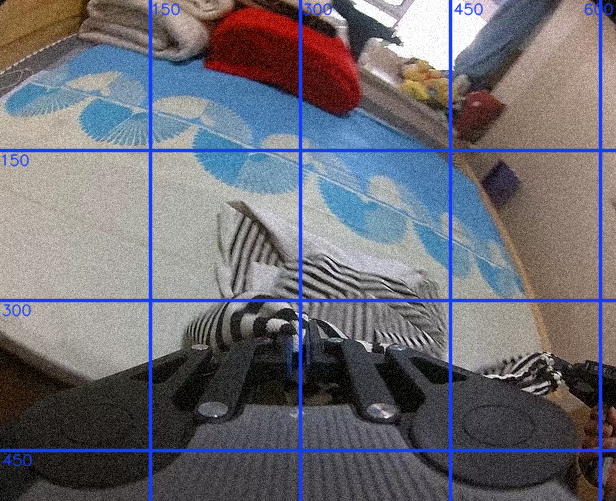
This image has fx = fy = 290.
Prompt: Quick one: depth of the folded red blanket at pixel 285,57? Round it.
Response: 79 centimeters.

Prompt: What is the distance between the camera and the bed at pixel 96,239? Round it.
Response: The camera is 35 centimeters from the bed at pixel 96,239.

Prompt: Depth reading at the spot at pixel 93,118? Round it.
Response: Somewhere near 46 centimeters.

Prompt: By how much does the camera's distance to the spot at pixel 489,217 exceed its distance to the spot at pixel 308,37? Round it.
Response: I'd say 40 centimeters.

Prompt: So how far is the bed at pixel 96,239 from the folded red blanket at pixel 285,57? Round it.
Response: Best guess: 81 centimeters.

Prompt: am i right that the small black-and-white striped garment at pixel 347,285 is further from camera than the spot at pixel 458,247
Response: no

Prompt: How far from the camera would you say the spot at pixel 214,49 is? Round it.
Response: Depth: 76 centimeters.

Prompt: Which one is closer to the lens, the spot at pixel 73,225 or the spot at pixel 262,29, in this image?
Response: Closer: the spot at pixel 73,225

